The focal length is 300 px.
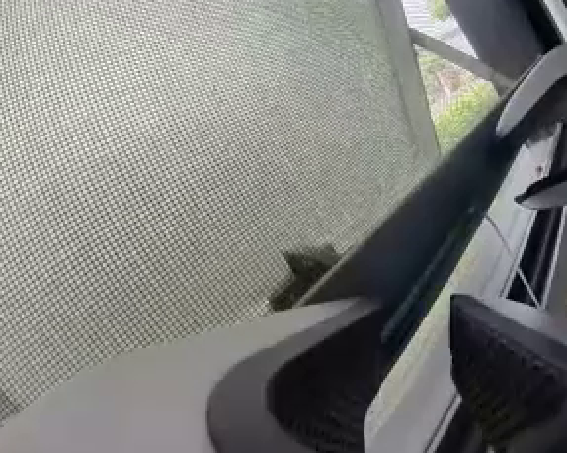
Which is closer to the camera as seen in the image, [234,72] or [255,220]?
[234,72]

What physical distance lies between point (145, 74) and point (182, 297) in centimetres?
25.4

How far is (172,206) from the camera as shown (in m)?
0.37

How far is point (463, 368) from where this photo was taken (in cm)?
8.6

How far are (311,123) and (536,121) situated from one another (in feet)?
1.13

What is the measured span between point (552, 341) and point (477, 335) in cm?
2.6

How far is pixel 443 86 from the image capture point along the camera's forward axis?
0.49 meters

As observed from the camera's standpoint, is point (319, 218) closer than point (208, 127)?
No

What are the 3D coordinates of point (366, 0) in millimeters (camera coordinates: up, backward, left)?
(423, -452, -124)

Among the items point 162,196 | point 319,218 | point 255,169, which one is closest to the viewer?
point 162,196

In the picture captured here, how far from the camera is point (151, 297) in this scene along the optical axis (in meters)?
0.37

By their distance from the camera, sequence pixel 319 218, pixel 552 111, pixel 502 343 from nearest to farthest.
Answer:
pixel 502 343, pixel 552 111, pixel 319 218

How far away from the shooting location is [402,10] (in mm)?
442

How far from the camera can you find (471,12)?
14.21 inches

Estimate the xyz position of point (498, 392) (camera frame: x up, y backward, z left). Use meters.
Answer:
(-0.052, -0.068, -0.054)

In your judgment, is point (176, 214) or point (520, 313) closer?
point (520, 313)

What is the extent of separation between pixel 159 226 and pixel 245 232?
107 mm

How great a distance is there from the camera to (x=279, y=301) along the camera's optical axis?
42.9cm

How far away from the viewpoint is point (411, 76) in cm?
50.4

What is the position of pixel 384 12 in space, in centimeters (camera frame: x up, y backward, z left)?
(41.4, -46.5, -16.5)

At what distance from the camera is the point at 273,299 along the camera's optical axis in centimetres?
43.3

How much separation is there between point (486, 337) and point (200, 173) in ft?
1.17

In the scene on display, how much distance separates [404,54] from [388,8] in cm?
9.8
